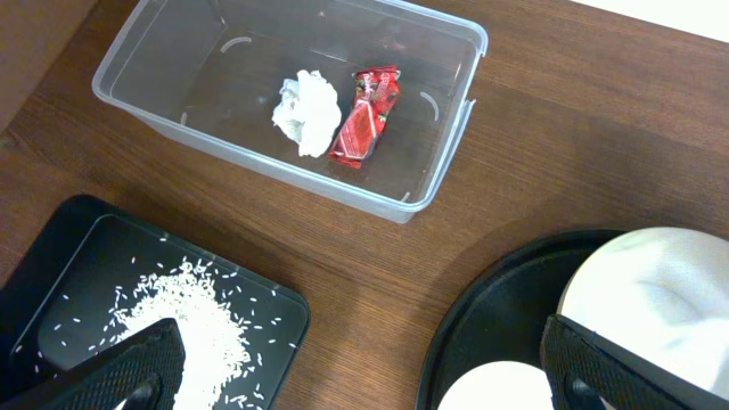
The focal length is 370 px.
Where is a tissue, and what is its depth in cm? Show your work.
Position in the image: (308, 113)
Edge pixels: (285, 132), (335, 90)
Size in the image = sqrt((335 - 285)**2 + (132 - 90)**2) = 65 px
Physical size ~ 6.8 cm
Depth = focal length * physical size / size in the image = 370 * 6.8 / 65 = 38.7 cm
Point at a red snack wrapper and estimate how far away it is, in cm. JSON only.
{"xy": [378, 89], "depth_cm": 39.2}
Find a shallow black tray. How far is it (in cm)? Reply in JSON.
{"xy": [490, 330], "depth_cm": 34.4}
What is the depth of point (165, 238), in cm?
37.6
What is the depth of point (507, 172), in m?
0.394
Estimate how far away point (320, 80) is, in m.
0.371
